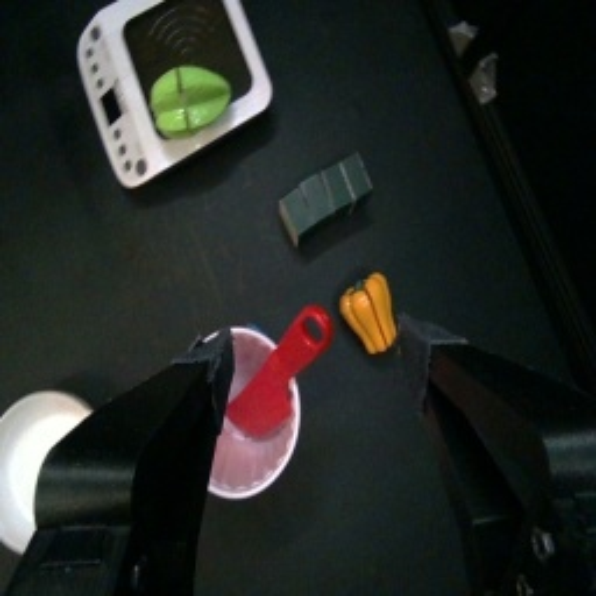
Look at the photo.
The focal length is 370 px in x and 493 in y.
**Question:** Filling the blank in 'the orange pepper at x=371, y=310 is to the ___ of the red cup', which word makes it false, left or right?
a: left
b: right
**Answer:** a

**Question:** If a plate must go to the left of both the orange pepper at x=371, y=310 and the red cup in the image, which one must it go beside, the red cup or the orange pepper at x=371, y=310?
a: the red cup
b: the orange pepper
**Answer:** a

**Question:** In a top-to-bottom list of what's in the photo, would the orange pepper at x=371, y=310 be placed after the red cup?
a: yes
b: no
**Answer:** b

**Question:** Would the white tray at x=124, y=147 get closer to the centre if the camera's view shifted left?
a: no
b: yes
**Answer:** b

